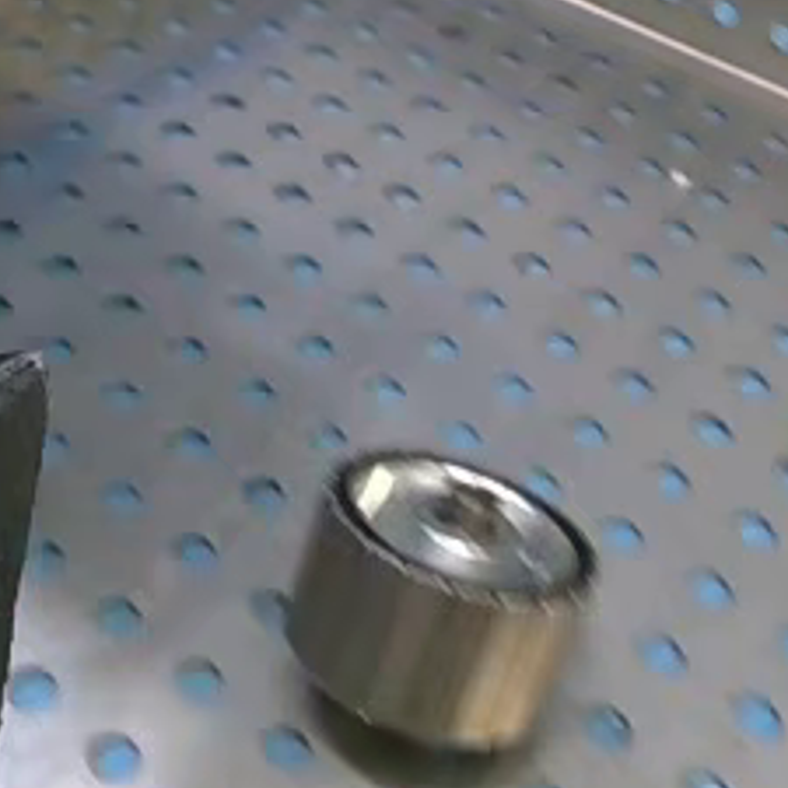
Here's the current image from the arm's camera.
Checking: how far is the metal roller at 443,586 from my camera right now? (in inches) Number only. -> 6.2
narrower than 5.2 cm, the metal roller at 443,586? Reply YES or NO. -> YES.
